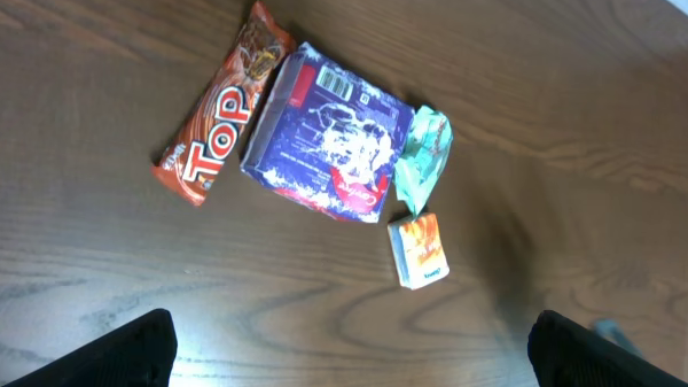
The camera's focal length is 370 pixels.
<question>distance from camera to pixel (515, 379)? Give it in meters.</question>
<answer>0.519 m</answer>
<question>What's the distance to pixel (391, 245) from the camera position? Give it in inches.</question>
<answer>16.6 in</answer>
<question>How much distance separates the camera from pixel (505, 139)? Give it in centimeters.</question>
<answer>49.2 cm</answer>
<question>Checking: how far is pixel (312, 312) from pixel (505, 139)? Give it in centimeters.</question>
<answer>33.3 cm</answer>
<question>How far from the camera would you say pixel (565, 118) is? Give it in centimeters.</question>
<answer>54.5 cm</answer>
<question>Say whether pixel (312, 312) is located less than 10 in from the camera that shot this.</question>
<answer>no</answer>
